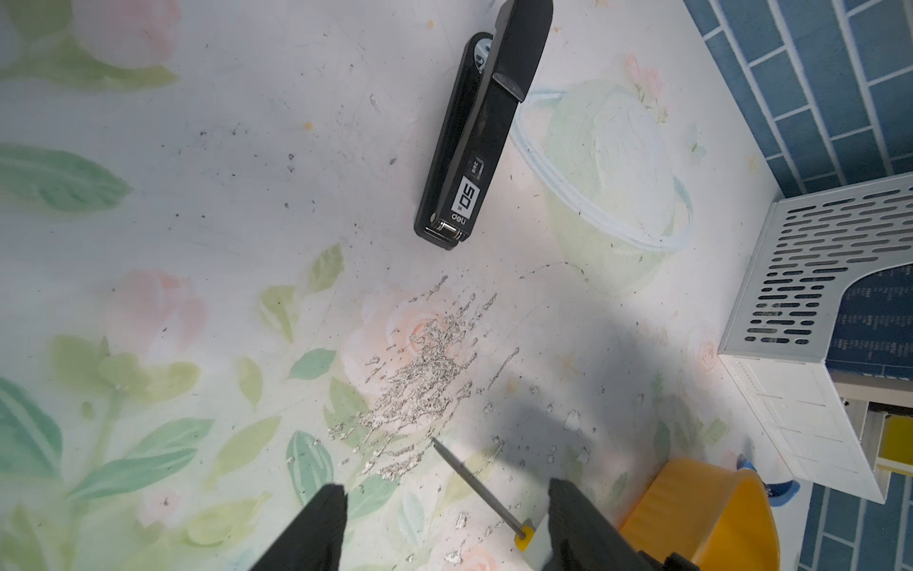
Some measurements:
Is the black stapler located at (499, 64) left or right of the robot hand?
(A) left (B) right
-> B
In the camera's picture, would you move the gripper up or down to point at the black stapler?
(A) down (B) up
-> B
What's the depth to the black stapler?
(A) 184mm (B) 124mm
-> A
